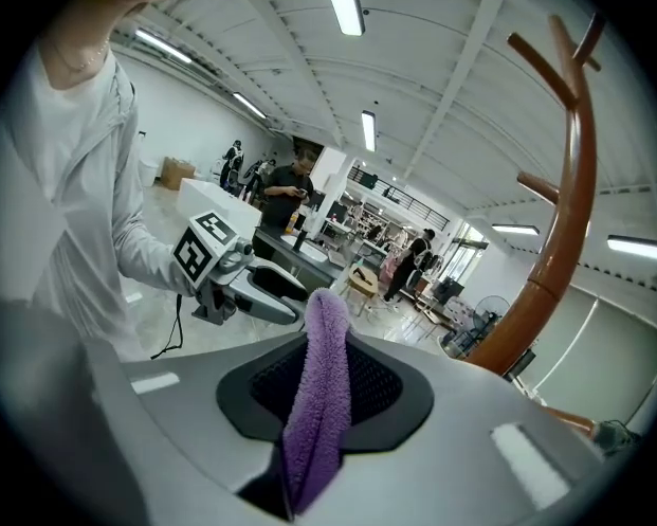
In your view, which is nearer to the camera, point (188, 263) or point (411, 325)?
point (188, 263)

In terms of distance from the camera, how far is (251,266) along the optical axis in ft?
0.776

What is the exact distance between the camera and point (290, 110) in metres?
2.992

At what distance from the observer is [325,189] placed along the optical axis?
4.554 meters

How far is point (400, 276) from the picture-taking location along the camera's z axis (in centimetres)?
299.8

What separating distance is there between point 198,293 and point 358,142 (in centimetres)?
437.7

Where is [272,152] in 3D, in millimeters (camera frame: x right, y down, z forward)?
(-2037, -3958, 4898)

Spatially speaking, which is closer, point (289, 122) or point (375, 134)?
point (375, 134)

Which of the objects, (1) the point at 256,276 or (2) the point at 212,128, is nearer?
(1) the point at 256,276

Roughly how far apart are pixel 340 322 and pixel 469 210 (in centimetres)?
463.3

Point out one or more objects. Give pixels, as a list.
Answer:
- cloth (316, 399)
- pole (552, 265)

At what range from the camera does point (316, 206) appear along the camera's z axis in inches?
170.97

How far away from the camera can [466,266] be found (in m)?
4.467

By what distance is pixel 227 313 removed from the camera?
8.41 inches

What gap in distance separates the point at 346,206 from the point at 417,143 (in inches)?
100.61

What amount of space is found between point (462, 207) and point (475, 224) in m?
0.552

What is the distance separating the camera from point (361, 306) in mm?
2548

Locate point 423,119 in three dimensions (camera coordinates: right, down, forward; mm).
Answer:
(1266, -1891, 1469)
